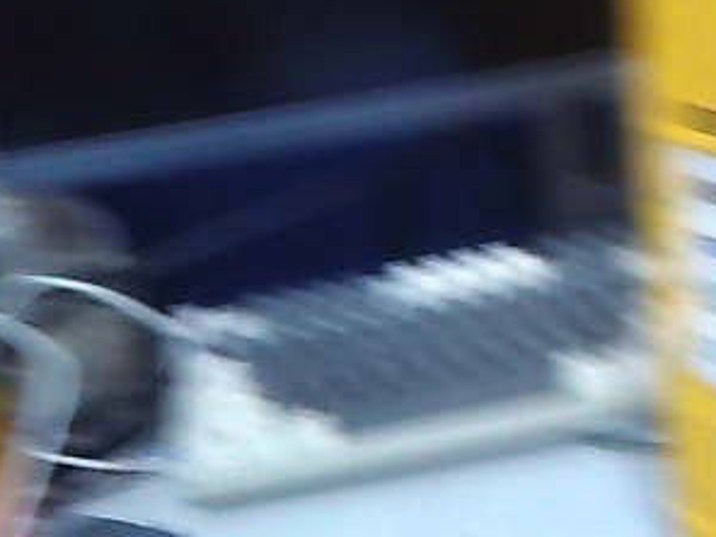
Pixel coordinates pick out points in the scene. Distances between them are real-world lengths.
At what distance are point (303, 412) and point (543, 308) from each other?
0.141 meters

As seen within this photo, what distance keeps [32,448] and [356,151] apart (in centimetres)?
25.2

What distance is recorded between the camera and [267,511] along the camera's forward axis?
536 mm

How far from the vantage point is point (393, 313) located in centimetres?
59.8

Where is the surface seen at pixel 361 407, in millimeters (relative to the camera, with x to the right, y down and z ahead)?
(2, 69, 542)

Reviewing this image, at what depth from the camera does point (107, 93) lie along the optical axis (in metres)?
0.487

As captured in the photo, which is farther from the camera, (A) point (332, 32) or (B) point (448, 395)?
(B) point (448, 395)

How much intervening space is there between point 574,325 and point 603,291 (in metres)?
0.032

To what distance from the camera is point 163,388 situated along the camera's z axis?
0.591 m

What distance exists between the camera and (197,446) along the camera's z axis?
53.7 centimetres

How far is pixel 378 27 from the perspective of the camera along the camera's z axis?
48.9cm

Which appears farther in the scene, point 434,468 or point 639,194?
point 639,194

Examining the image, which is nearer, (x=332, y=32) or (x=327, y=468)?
(x=332, y=32)

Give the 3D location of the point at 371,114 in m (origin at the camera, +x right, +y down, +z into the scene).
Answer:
(0.006, -0.069, 0.504)

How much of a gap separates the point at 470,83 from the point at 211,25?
0.384ft

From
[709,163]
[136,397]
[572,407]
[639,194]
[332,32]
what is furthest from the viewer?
[639,194]

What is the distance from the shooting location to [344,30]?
0.488m

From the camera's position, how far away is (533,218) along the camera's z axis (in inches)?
25.75

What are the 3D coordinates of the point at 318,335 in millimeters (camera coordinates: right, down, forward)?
(-22, 36, 594)

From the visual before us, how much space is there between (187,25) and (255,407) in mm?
189

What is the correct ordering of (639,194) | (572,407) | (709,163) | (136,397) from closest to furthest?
(709,163) < (572,407) < (136,397) < (639,194)

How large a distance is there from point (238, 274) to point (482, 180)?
0.158m

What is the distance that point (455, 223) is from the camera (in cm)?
67.4
